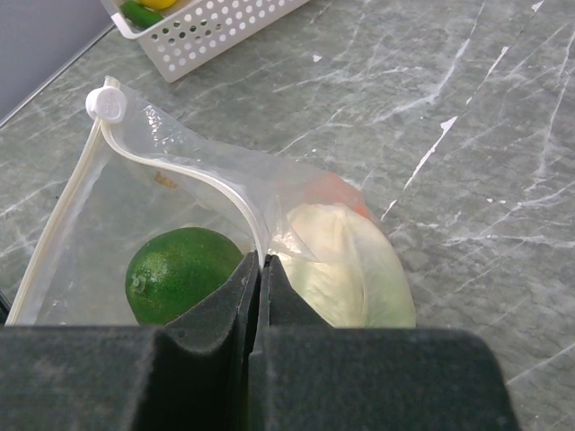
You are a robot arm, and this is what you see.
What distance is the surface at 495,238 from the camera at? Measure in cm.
33.7 cm
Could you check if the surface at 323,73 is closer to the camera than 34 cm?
no
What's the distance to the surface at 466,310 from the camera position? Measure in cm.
31.6 cm
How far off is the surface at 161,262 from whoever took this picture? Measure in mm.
198 mm
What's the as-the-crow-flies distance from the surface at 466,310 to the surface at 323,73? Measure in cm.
30.0 cm
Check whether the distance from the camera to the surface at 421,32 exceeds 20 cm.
yes
